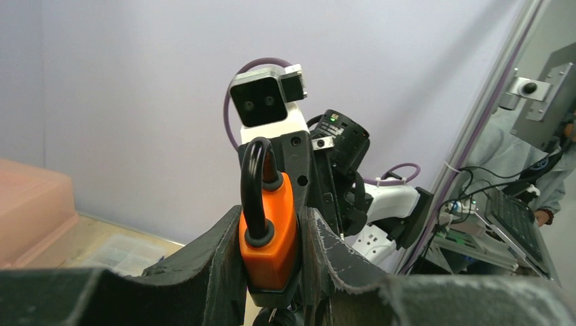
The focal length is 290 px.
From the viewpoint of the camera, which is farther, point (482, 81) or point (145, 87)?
point (145, 87)

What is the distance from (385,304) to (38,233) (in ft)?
2.221

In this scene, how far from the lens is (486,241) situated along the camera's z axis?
1.209m

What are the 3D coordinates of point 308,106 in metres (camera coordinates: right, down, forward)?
(0.038, -0.138, 0.691)

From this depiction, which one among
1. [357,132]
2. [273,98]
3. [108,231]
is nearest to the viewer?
[273,98]

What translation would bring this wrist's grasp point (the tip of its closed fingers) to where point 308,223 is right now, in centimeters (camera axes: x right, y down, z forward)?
(1.4, -0.1, -3.2)

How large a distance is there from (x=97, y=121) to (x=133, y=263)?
390mm

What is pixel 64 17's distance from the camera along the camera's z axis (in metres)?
0.683

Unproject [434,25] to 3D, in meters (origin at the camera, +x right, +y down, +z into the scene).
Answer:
(0.298, -0.294, 0.607)

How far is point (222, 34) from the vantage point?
660 millimetres

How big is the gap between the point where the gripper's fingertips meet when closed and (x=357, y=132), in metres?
0.182

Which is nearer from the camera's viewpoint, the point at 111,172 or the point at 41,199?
the point at 41,199

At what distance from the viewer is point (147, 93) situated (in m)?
0.722

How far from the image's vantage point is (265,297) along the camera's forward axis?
4.53 inches

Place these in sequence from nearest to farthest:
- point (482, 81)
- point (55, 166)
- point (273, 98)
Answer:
1. point (273, 98)
2. point (482, 81)
3. point (55, 166)

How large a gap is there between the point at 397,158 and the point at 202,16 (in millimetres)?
561

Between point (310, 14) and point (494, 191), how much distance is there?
0.635 metres

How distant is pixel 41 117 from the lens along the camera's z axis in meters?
0.764

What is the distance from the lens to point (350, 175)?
324 mm

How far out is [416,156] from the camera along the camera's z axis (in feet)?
2.305

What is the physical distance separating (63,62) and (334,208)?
2.727 ft

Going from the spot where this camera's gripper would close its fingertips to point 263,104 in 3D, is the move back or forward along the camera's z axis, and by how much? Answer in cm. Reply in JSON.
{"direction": "forward", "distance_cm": 9.4}

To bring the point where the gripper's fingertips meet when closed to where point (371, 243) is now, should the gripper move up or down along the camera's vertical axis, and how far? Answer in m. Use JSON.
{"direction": "down", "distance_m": 0.120}

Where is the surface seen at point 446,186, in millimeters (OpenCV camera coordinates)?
(366, 50, 690)

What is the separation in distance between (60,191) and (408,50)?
760 millimetres

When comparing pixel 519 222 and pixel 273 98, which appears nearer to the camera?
pixel 273 98

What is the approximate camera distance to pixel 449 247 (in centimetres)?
113.2
